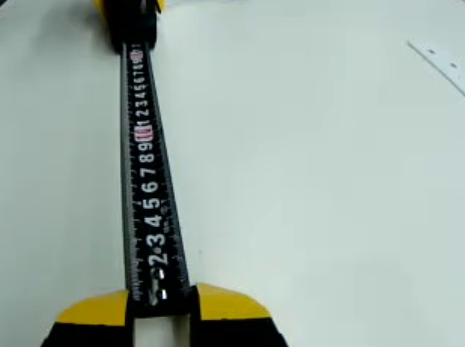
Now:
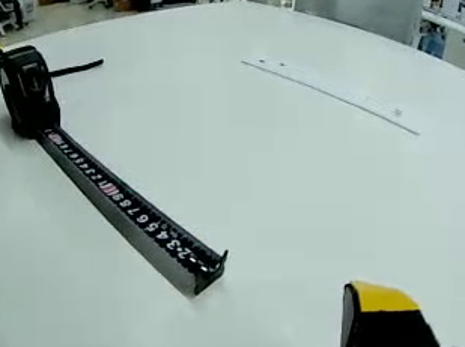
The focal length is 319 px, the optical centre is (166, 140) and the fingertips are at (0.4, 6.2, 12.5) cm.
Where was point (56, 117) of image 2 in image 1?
[151, 34]
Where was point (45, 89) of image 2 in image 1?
out of view
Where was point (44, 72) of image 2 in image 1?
out of view
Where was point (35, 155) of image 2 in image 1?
[112, 72]
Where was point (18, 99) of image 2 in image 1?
[114, 5]
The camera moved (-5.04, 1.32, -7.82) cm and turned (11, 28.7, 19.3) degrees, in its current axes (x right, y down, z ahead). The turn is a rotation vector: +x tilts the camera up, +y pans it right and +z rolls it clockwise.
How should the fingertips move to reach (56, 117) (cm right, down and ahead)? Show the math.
Match in image 1: (151, 34)
Lens distortion: small
Corrected for the turn = (151, 34) rotated by (-11, -28.7, -19.3) degrees = (-52, 127)
Disparity in x = -52 - 56 = -108 px
Pixels from centre = -52 - 166 = -218 px
Depth = (focal length × move right - pixels from centre × move ahead) / disparity = (319 × (-5.04) - (-218) × (-7.82)) / (-108) = (-1607.76 - 1704.76) / (-108) = -3312.52 / (-108) = 30.7 cm
Right of the camera ≈ -11.1 cm
Down from the camera ≈ -2.2 cm
From the fingertips = (right, down, depth) - fingertips = (-11.1, -2.2, 30.7) - (0.4, 6.2, 12.5) = (-11.5, -8.4, 18.2) cm
Would the fingertips close on that exact spot? no
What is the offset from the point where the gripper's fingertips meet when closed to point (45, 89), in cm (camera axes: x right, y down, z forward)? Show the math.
Match in image 1: out of view, so can't triangulate
Depth by eye ≈ 30.2 cm
Right of the camera ≈ -12.2 cm
Down from the camera ≈ -5.1 cm
From the fingertips = (right, down, depth) - fingertips = (-12.2, -5.1, 30.2) - (0.4, 6.2, 12.5) = (-12.6, -11.3, 17.7) cm
Would the fingertips close on that exact spot? no
